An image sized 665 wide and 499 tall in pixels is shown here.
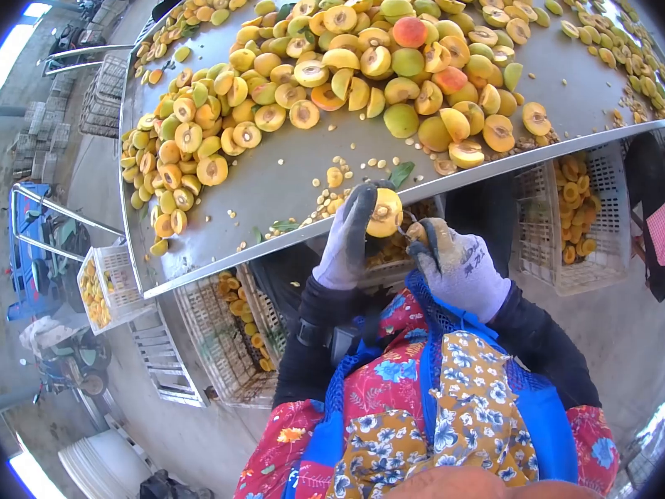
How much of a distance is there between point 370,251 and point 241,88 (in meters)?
0.647

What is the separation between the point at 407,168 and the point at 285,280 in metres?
0.333

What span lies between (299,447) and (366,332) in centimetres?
24.2

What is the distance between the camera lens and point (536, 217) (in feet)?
1.858

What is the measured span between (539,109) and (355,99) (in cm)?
36.0

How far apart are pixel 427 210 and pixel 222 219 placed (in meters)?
0.567

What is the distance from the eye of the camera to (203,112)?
1.390ft

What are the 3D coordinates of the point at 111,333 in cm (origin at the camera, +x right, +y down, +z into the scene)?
(-222.5, 85.3, 172.7)

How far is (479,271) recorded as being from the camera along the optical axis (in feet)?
0.836

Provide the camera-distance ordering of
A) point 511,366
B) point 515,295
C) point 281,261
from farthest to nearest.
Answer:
point 281,261 → point 515,295 → point 511,366

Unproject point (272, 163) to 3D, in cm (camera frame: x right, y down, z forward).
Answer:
(-12.3, -17.5, 48.8)

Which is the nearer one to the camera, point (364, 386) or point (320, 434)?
point (320, 434)

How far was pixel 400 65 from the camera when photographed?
340 mm

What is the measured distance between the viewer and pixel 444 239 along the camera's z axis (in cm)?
26.0

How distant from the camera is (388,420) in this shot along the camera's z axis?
0.182 m

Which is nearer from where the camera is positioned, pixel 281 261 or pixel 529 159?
pixel 529 159

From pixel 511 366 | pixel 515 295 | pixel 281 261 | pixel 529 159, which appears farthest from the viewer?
pixel 281 261

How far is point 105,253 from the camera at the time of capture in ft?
2.632

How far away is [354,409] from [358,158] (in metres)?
0.394

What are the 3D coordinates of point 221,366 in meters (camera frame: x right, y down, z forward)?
(-0.440, 0.464, 0.861)

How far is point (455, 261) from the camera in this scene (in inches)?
9.89

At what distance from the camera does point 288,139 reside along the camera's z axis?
1.564ft

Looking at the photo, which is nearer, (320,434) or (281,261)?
(320,434)
